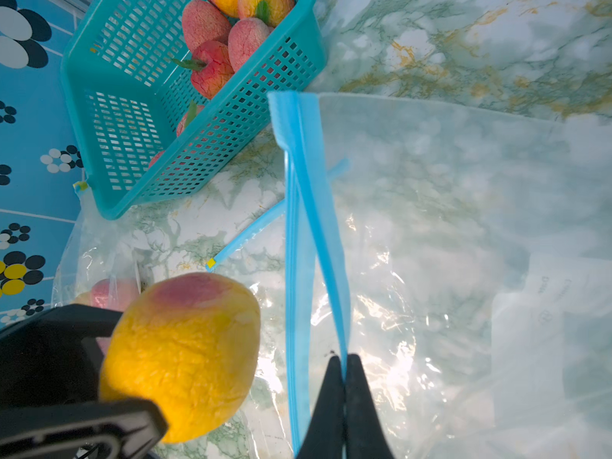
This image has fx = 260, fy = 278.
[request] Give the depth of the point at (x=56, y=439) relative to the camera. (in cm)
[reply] 9.9 cm.
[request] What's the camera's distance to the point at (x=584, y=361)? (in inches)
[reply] 7.4 in.
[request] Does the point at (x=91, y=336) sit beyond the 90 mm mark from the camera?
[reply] Yep.
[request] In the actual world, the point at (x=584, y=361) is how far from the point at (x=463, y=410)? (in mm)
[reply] 107 mm.
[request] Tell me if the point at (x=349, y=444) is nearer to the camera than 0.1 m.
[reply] Yep.
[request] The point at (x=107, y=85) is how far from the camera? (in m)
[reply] 0.429 m.
